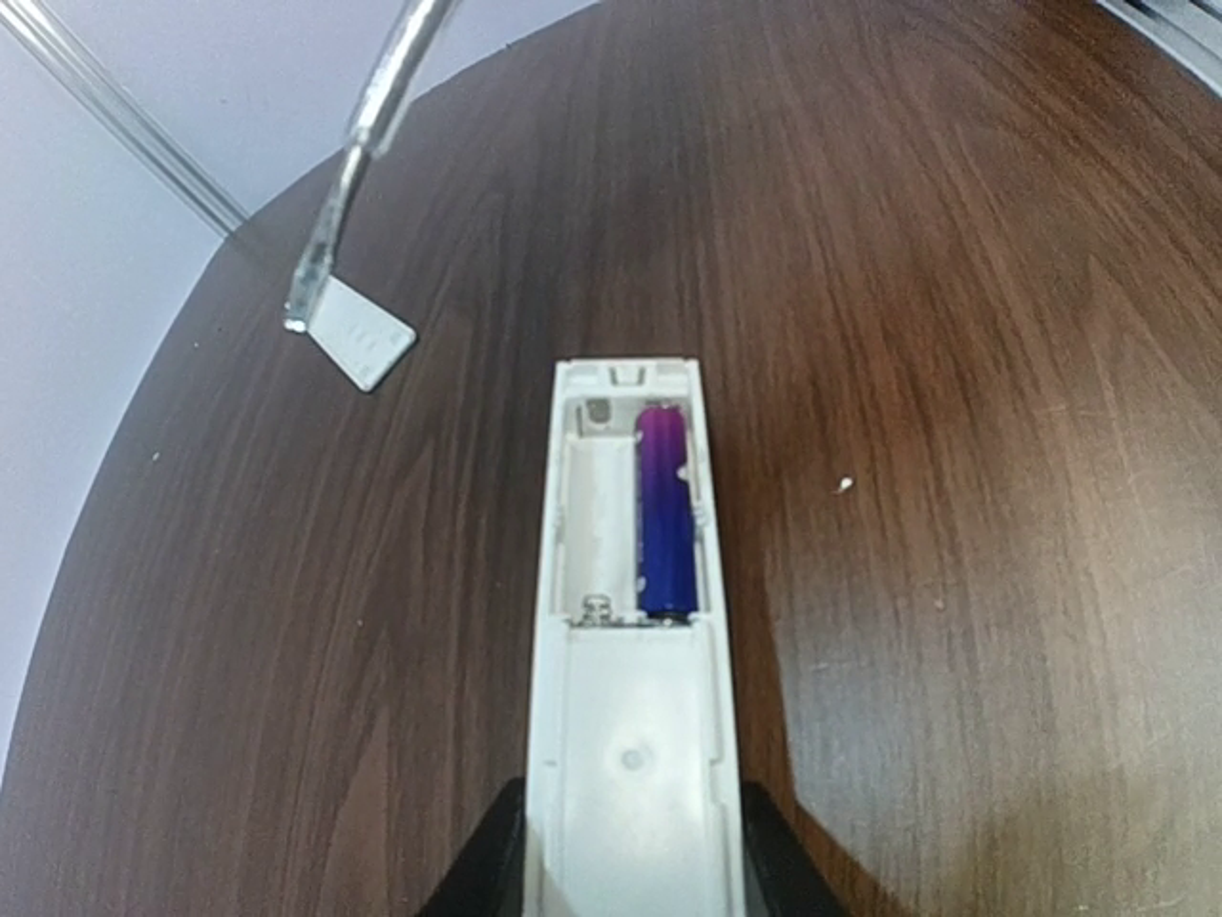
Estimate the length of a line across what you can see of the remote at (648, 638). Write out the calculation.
Physical size ≈ 2.8 cm
Opposite edges: (535, 638), (726, 638)
Size in the image = 726 - 535 = 191 px
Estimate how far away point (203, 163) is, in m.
0.542
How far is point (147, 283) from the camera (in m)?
0.497
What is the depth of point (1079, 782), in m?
0.076
